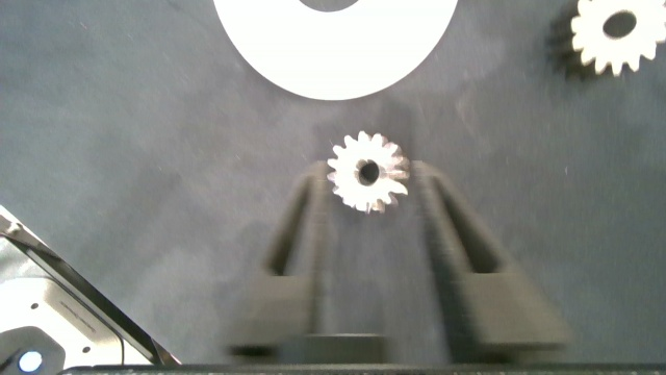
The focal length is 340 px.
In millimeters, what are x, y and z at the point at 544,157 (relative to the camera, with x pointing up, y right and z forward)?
(17, 119, 193)

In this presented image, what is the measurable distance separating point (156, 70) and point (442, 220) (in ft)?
0.670

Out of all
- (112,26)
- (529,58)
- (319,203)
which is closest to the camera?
(319,203)

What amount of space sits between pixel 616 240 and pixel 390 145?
148mm

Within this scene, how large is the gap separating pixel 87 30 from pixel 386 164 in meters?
0.208

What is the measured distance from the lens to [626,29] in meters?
0.160

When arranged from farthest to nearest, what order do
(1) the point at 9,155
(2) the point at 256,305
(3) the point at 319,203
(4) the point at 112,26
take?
(1) the point at 9,155 → (4) the point at 112,26 → (3) the point at 319,203 → (2) the point at 256,305

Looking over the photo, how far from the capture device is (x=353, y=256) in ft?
0.717

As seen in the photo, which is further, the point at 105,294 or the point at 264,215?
the point at 105,294

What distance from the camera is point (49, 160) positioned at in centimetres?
23.4

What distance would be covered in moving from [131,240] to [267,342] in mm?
219

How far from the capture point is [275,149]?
8.35 inches

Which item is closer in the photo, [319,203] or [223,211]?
[319,203]

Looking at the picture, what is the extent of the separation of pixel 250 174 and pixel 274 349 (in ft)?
0.544

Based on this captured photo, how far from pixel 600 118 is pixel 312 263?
0.633 feet

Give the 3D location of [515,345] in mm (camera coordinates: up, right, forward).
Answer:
(-29, 33, 63)

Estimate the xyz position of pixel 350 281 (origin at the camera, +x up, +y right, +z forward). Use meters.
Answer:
(-0.062, 0.008, 0.222)

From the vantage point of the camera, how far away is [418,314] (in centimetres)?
22.1

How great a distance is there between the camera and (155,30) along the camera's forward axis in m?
0.208

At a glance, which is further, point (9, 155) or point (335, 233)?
point (9, 155)

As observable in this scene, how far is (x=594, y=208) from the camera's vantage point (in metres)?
0.195

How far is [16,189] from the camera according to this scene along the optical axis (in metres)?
0.241

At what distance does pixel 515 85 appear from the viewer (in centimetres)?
18.8
